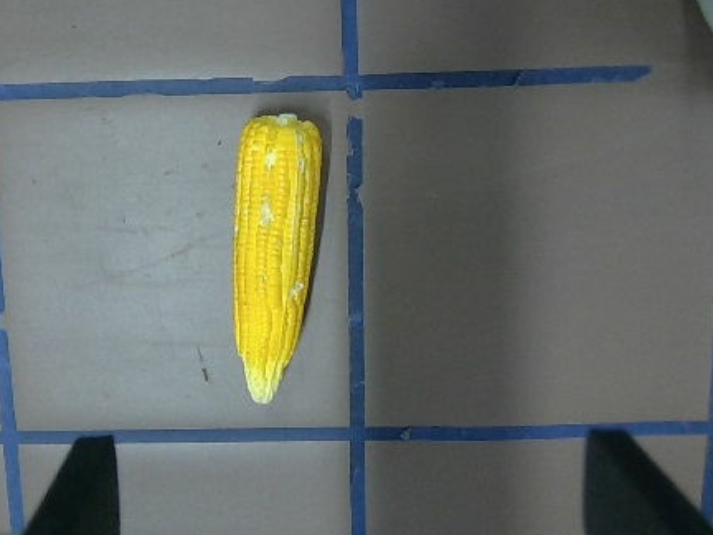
the corn @ (278, 157) sideways distance from gripper - left: 19 mm
the corn @ (278, 157) offset from fingertips along pointing direction - 283 mm
